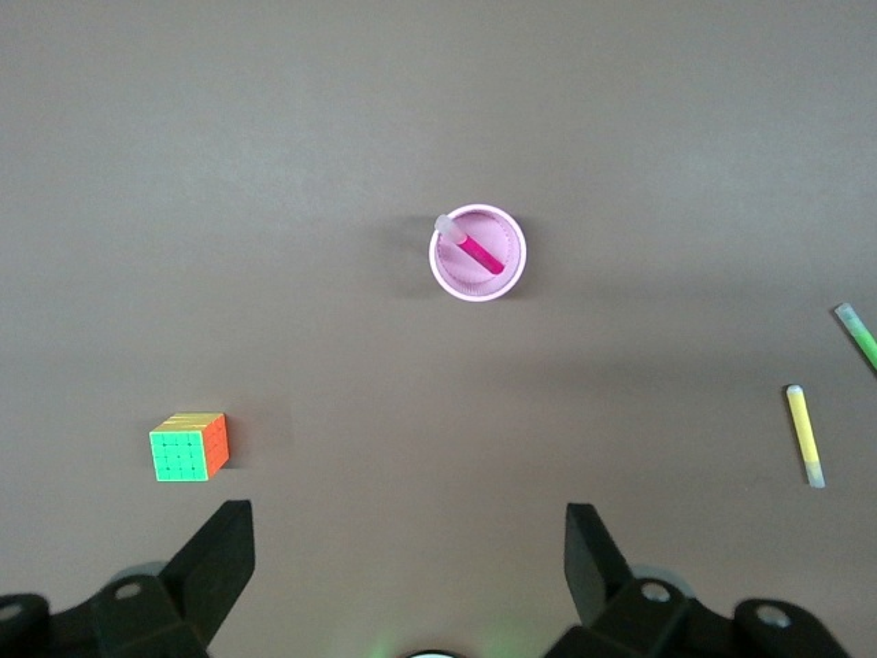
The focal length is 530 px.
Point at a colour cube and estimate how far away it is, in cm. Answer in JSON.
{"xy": [189, 444], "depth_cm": 57.9}
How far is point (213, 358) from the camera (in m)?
0.617
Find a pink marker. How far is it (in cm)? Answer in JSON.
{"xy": [446, 226], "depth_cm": 47.5}
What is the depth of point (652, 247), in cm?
57.7
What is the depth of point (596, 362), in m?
0.606
